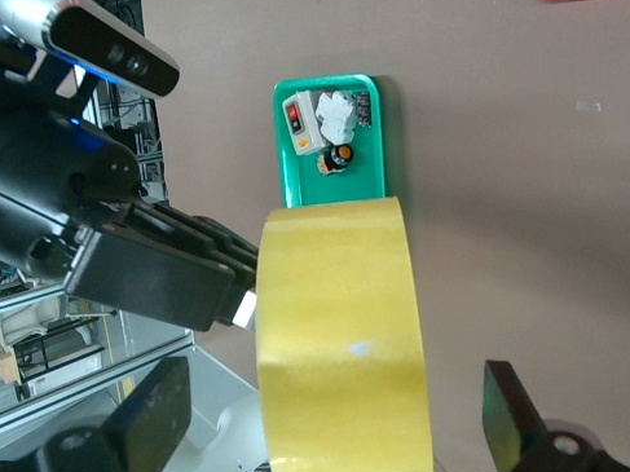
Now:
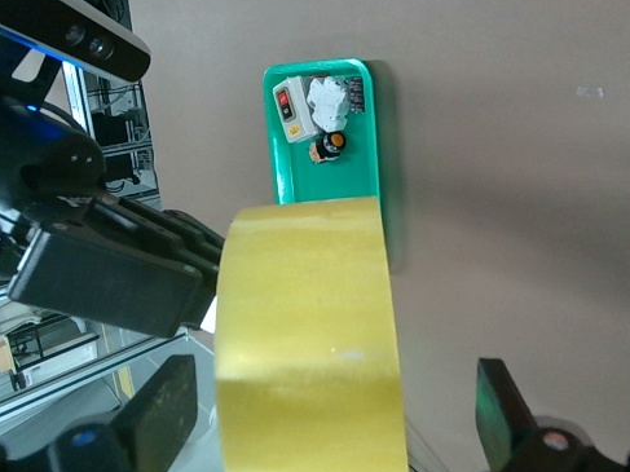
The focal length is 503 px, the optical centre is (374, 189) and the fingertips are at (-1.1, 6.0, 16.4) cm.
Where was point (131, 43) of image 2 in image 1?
[163, 60]
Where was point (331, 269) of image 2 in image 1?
[359, 261]
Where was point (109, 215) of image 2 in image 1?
[147, 219]
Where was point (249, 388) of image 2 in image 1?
[287, 367]
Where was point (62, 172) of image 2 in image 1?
[103, 180]
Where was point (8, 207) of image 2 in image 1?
[58, 211]
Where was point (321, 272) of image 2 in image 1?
[350, 263]
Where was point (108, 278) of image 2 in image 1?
[151, 275]
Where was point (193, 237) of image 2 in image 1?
[222, 239]
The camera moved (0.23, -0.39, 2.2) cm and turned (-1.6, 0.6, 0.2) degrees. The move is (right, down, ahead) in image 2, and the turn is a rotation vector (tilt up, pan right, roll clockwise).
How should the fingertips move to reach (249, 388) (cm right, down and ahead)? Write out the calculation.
In image 1: (287, 367)
Lens distortion: small
Without the rotation = (287, 367) rotated by (1.6, -0.6, -0.2) degrees = (283, 352)
Disparity in y = 352 - 388 = -36 px
Pixels from centre = 352 - 189 = 163 px
Depth = (focal length * move down - pixels from centre * move ahead) / disparity = (503 * (-0.39) - 163 * 2.2) / (-36) = (-196.17 - 358.6) / (-36) = -554.77 / (-36) = 15.4 cm
Right of the camera = (x - centre x) * depth / focal length = (249 - 374) * 15.4 / 503 = -3.8 cm
Down from the camera = (y - centre y) * depth / focal length = (388 - 189) * 15.4 / 503 = 6.1 cm
From the fingertips = (right, down, depth) - fingertips = (-3.8, 6.1, 15.4) - (-1.1, 6.0, 16.4) = (-2.7, 0.1, -1.0) cm
Would the fingertips close on that exact spot? maybe
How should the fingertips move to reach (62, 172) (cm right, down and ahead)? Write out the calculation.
In image 1: (103, 180)
Lens distortion: small
Without the rotation = (103, 180) rotated by (1.6, -0.6, -0.2) degrees = (96, 167)
Disparity in x = 96 - 62 = 34 px
Pixels from centre = 96 - 374 = -278 px
Depth = (focal length * move right - pixels from centre * move ahead) / disparity = (503 * 0.23 - (-278) * 2.2) / 34 = (115.69 - (-611.6)) / 34 = 727.29 / 34 = 21.4 cm
Right of the camera = (x - centre x) * depth / focal length = (62 - 374) * 21.4 / 503 = -13.3 cm
Down from the camera = (y - centre y) * depth / focal length = (172 - 189) * 21.4 / 503 = -0.7 cm
From the fingertips = (right, down, depth) - fingertips = (-13.3, -0.7, 21.4) - (-1.1, 6.0, 16.4) = (-12.2, -6.7, 5.0) cm
Would the fingertips close on that exact spot? no
